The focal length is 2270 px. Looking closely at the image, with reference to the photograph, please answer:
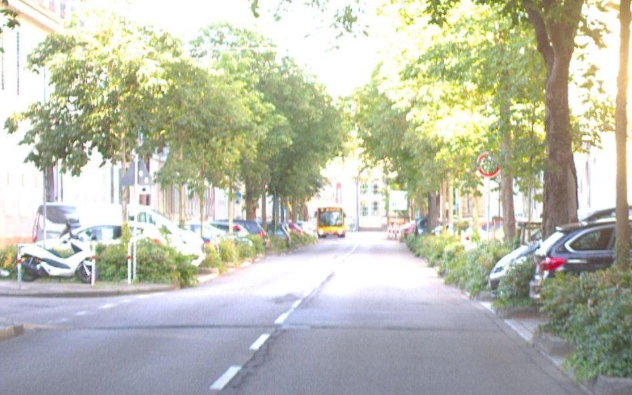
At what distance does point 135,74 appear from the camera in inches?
2118

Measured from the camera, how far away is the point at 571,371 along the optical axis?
932 inches

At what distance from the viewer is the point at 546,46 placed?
42848mm

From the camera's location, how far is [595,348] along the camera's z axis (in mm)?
21246
